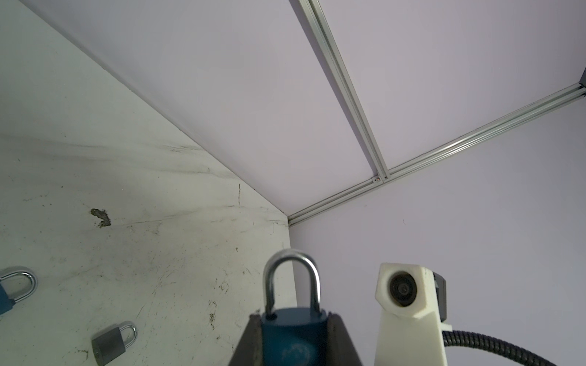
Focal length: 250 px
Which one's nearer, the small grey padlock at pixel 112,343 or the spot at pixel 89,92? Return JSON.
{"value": "small grey padlock at pixel 112,343"}
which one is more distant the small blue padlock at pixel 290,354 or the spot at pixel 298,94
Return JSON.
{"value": "spot at pixel 298,94"}
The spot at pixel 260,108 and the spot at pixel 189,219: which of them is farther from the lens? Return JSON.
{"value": "spot at pixel 260,108"}
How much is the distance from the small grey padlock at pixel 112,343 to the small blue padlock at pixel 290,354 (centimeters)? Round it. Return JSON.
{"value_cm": 35}
